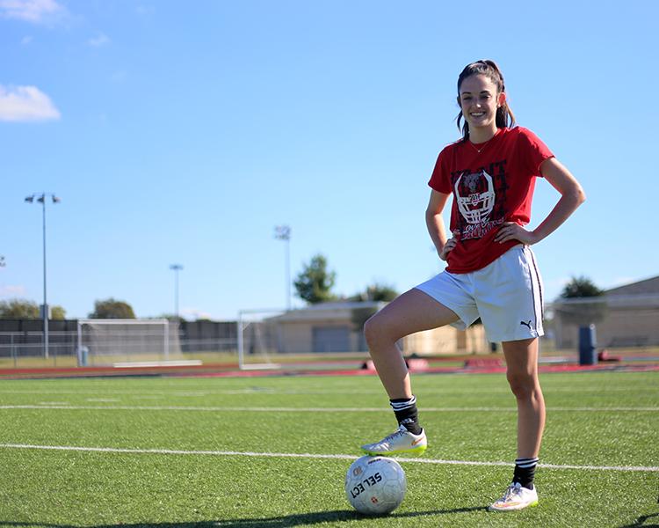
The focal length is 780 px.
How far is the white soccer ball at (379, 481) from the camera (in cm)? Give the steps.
Opposite edges: (344, 485), (407, 485)
Actual size ≈ 29.7 cm
Size in the image = 407 − 344 = 63 px
Depth = focal length × actual size / size in the image = 780 × 29.7 / 63 = 367.7 cm
